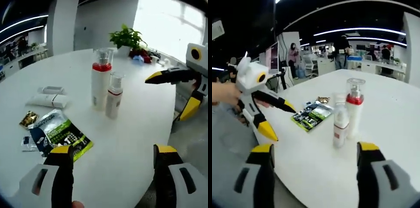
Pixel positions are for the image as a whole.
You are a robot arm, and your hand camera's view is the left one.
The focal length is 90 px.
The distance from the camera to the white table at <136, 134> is 21.4 centimeters.
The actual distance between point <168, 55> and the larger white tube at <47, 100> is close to 236.8 centimeters.
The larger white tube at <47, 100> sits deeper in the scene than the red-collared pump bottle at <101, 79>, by 4.5 centimeters.
